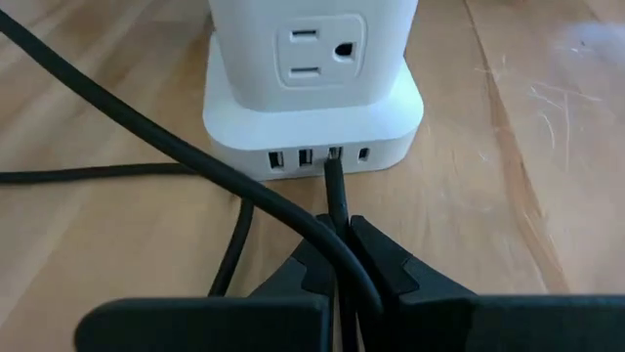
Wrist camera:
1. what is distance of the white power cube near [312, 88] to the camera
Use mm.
~103 mm
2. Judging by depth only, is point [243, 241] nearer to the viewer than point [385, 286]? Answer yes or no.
no
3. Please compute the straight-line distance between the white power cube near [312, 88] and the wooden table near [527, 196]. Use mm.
~94 mm
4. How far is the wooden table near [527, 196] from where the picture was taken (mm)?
~123 mm
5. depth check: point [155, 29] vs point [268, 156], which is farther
point [155, 29]
